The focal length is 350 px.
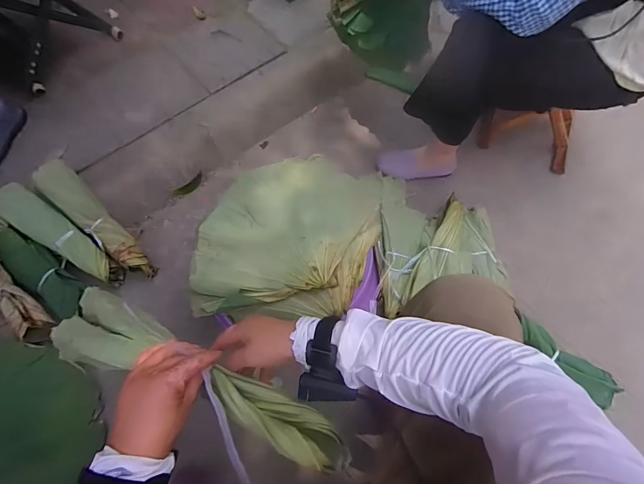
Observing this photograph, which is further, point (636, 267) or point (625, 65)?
point (636, 267)

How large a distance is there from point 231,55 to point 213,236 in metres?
0.734

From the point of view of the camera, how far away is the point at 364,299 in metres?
0.906

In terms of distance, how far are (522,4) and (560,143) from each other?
619mm

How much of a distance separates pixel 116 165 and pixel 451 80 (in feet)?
2.976

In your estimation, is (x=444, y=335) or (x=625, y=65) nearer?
(x=444, y=335)

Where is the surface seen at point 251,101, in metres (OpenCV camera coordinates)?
(-0.218, -0.436, 1.114)

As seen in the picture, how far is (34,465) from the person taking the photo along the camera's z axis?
2.406 ft

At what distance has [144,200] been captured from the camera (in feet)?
3.409

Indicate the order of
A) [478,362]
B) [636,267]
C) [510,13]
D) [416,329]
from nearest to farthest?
[478,362], [416,329], [510,13], [636,267]

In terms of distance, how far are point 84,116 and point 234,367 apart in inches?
44.82

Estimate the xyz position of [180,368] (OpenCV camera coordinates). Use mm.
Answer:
(-158, 142, 396)

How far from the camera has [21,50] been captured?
3.402ft

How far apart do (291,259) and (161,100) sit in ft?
2.191

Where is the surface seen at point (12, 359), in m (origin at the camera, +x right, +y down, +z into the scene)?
(-0.771, 0.294, 0.891)

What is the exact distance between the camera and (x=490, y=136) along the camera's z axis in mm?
1066

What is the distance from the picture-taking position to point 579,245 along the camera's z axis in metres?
1.007

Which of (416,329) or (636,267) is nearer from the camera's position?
(416,329)

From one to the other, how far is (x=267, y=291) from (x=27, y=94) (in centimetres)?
99.6

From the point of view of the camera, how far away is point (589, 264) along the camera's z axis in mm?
1001

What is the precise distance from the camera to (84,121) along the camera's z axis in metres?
1.175

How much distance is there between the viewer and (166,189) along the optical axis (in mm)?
1070

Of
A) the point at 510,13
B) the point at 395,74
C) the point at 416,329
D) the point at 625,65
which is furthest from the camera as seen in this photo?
the point at 395,74
